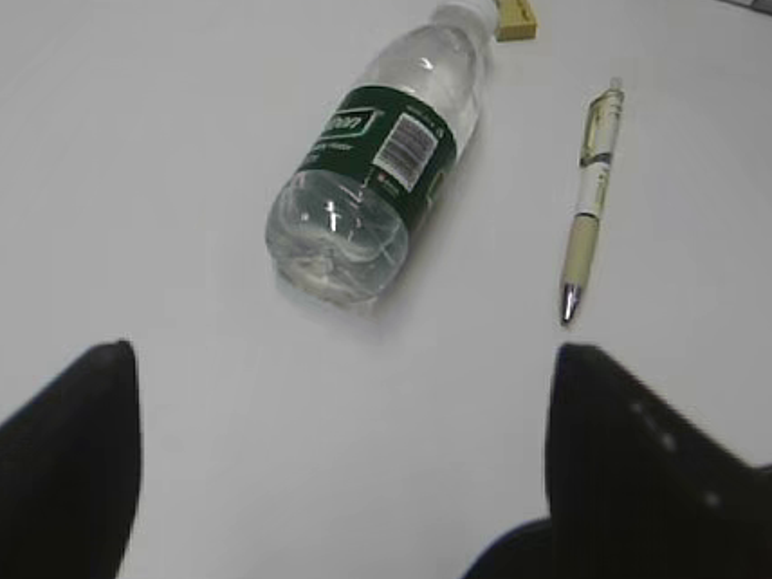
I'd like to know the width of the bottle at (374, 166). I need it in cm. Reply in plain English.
The bottle at (374, 166) is approximately 5.6 cm in width.

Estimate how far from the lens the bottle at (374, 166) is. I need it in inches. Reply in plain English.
Relative to the camera, the bottle at (374, 166) sits at a depth of 14.0 in.

